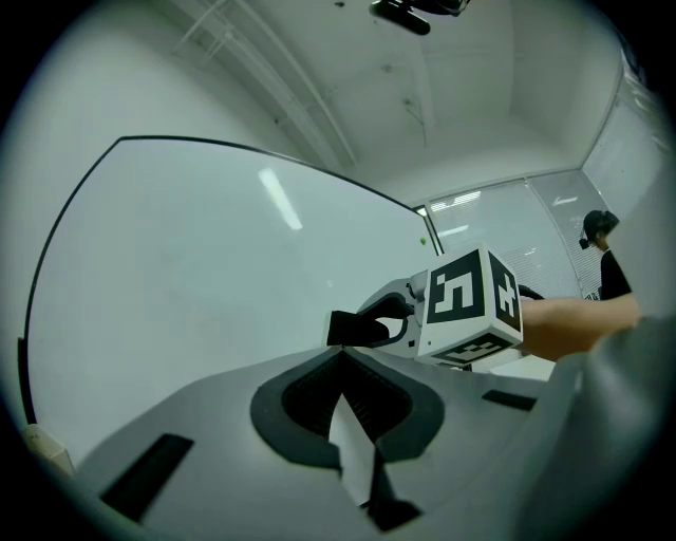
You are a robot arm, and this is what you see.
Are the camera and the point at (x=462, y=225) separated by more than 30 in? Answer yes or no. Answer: yes
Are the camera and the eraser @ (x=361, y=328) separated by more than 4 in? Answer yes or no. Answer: yes
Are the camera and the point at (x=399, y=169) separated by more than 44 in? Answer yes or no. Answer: yes
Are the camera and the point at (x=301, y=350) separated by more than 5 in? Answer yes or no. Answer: yes
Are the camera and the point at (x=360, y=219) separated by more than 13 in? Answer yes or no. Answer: yes
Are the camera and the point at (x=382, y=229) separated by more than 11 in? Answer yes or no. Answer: yes
